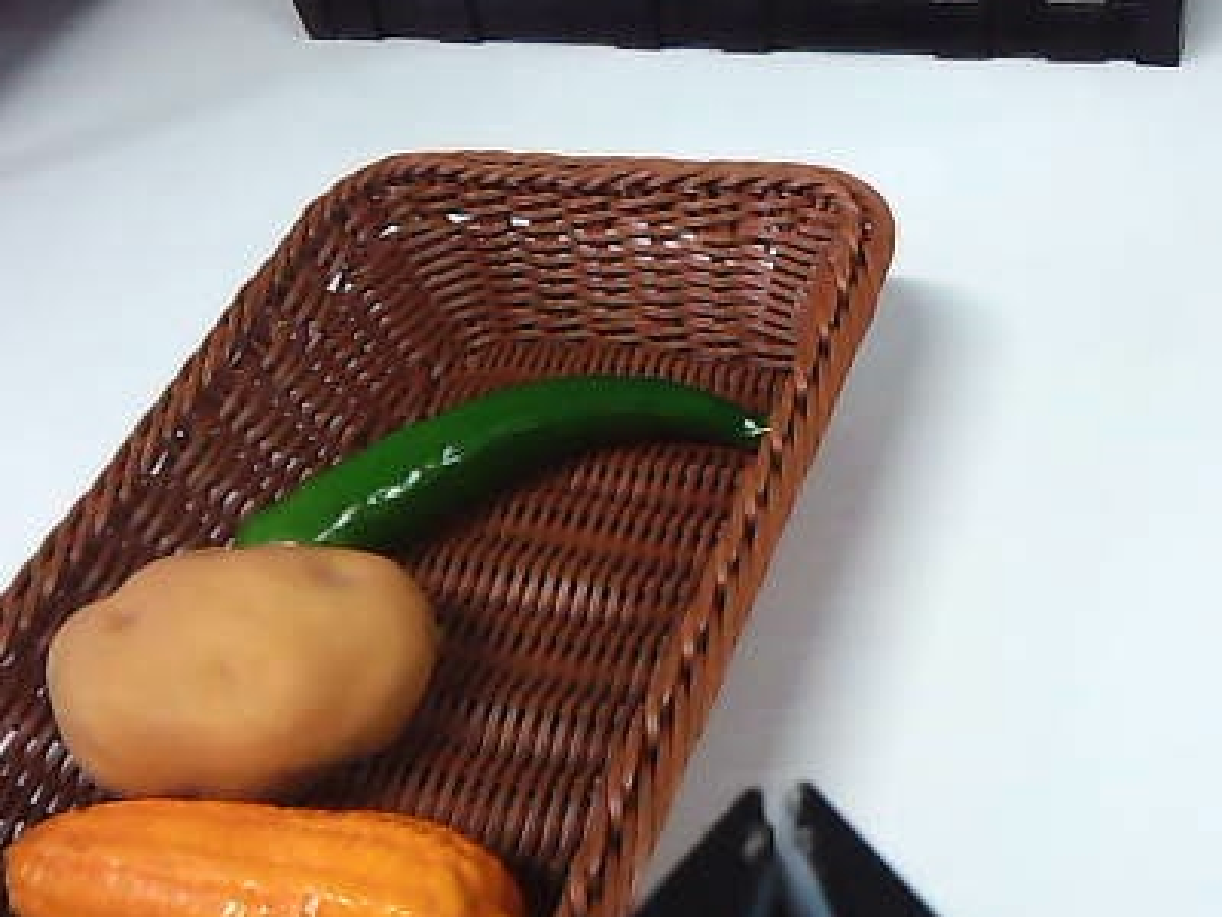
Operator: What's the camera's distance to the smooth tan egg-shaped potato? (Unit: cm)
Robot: about 32.7cm
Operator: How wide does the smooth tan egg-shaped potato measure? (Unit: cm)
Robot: about 6.1cm
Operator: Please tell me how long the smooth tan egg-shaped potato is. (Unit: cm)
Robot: about 9.1cm
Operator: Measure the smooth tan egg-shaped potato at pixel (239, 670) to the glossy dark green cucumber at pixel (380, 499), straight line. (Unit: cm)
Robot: about 7.8cm
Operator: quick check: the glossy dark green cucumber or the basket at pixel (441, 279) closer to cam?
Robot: the glossy dark green cucumber
